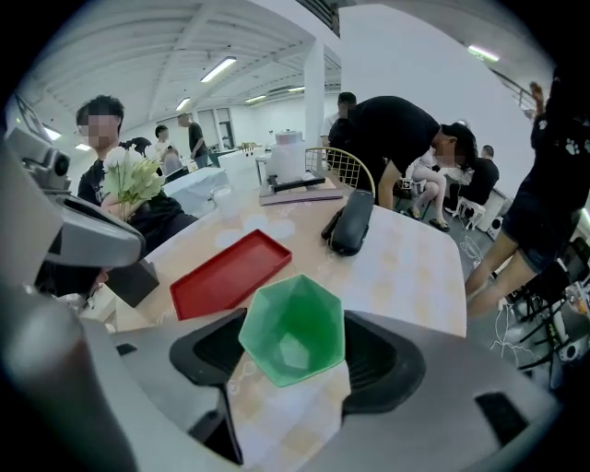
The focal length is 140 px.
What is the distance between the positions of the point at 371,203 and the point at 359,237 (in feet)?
0.34

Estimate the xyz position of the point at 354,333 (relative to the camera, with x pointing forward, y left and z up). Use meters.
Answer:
(0.077, -0.038, -0.062)

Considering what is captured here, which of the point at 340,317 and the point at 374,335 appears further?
the point at 340,317

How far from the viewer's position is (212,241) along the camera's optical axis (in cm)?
27.9

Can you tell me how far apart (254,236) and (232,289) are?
0.12m

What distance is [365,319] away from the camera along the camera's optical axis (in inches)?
3.06

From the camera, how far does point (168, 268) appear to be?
0.743 feet

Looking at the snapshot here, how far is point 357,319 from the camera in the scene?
80 mm

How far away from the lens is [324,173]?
427mm

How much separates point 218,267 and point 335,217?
0.26 metres

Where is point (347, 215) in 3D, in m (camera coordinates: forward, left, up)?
(0.241, -0.091, 0.041)

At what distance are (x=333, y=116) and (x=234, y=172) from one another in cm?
288.7

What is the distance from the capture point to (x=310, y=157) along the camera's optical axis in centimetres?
207.6

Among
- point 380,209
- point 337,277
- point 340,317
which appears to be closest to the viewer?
point 340,317

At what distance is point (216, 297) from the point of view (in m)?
0.18

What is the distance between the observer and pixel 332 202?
365 mm

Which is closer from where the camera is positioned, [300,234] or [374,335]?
[374,335]

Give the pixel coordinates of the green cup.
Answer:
(293,323)
